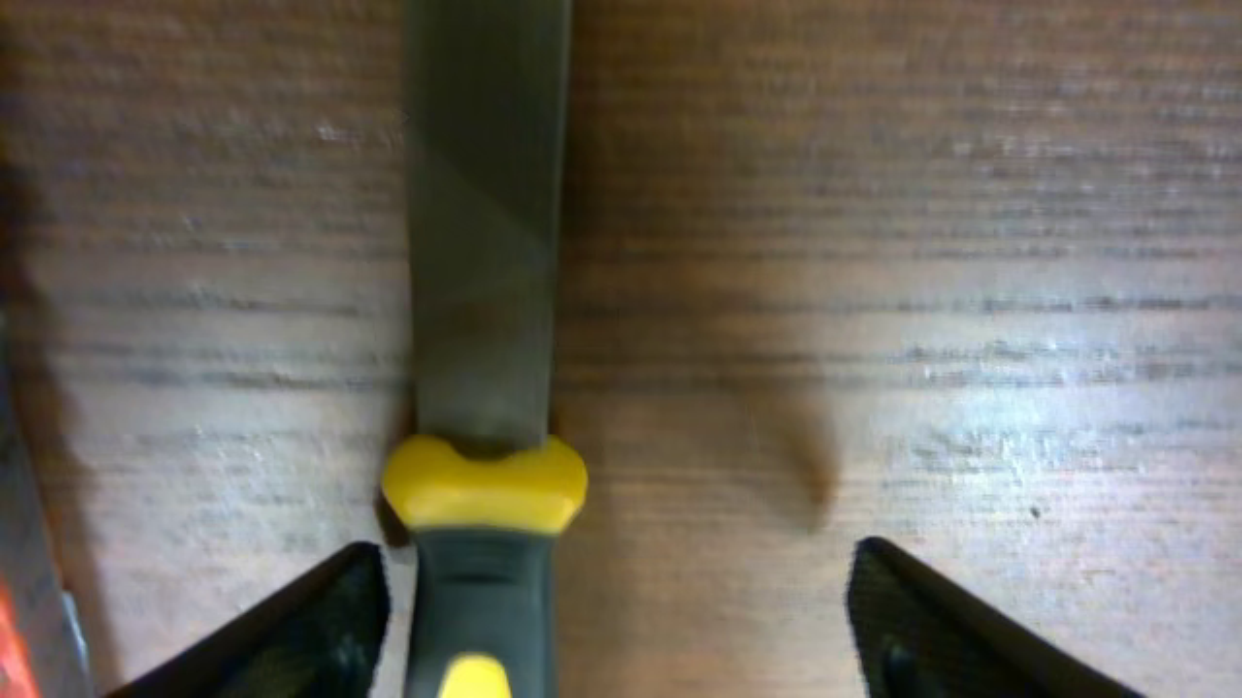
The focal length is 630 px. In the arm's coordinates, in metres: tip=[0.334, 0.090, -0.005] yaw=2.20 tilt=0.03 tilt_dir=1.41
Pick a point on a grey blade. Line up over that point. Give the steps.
Grey blade: pixel (486, 45)
Where the gripper would land: (616, 543)
Error right in the image ≈ -0.013 m
Error up in the image ≈ 0.072 m
Image right, in the arm's axes = (cos(yaw), sin(yaw)) = (cos(2.20), sin(2.20)) = (-0.589, 0.808)
Image up, in the arm's axes = (-sin(yaw), cos(yaw)) = (-0.808, -0.589)
Move = error right × image right + error up × image up = -0.013 × (-0.589, 0.808) + 0.072 × (-0.808, -0.589) = (-0.051, -0.053) m
Goal = tip + move = (0.334, 0.090) + (-0.051, -0.053) = (0.283, 0.037) m
Distance to move = √((-0.051)² + (-0.053)²) = 0.074 m
Lined up before the move (within 0.02 m)? 0.074 ≥ 0.02, so no
